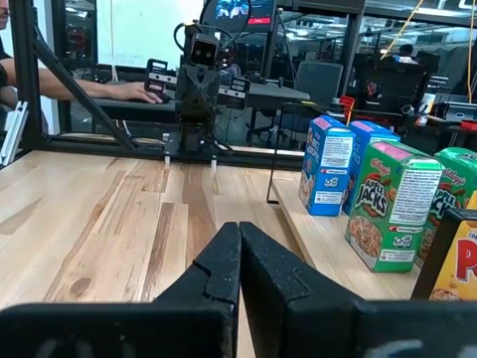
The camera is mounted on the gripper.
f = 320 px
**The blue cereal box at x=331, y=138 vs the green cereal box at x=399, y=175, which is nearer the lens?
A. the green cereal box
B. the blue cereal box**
A. the green cereal box

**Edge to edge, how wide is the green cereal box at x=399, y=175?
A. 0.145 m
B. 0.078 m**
B. 0.078 m

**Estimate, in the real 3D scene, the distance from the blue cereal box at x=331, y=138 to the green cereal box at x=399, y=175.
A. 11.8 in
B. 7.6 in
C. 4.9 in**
C. 4.9 in

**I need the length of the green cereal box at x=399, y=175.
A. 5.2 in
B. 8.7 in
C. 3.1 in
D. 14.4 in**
A. 5.2 in

